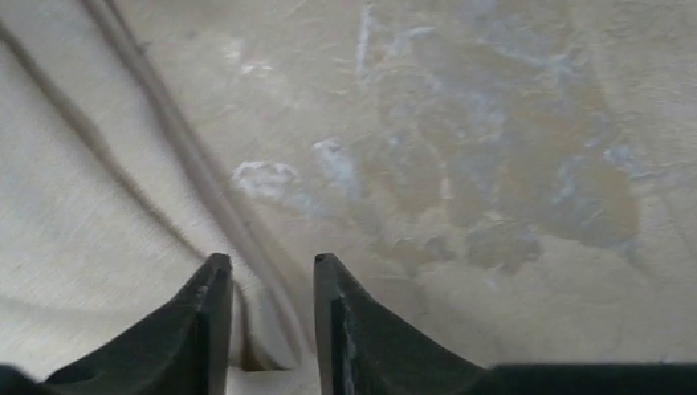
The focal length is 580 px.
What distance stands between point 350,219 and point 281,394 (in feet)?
0.186

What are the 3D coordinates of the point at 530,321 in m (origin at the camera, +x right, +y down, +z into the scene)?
(0.051, 0.035, 0.170)

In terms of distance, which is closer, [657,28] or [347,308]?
[347,308]

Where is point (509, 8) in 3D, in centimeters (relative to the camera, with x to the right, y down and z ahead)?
(4.5, -5.3, 16.9)

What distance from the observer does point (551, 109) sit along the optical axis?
0.552 ft

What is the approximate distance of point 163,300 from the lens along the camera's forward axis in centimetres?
17.7

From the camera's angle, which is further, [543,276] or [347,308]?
[543,276]

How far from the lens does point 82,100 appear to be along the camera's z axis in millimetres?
185

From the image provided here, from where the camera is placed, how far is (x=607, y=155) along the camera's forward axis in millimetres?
167

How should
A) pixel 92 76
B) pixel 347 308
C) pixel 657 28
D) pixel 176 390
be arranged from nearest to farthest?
pixel 176 390 < pixel 347 308 < pixel 657 28 < pixel 92 76

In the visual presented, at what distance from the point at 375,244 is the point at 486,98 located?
53 mm

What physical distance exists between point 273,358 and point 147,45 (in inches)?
4.26

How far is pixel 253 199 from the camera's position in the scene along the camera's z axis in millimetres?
180

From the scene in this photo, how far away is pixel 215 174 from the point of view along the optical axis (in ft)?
0.597

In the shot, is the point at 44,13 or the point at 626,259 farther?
the point at 44,13

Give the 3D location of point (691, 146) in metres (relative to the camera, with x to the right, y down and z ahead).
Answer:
(0.090, -0.013, 0.164)

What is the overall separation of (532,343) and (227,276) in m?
0.092

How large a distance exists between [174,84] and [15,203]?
0.070m

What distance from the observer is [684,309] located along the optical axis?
16.5cm

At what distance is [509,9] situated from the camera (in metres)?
0.169

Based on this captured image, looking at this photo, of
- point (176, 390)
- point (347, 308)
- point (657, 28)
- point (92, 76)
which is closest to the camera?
point (176, 390)

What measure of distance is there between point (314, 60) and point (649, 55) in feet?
0.301

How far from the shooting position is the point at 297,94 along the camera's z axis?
0.178m
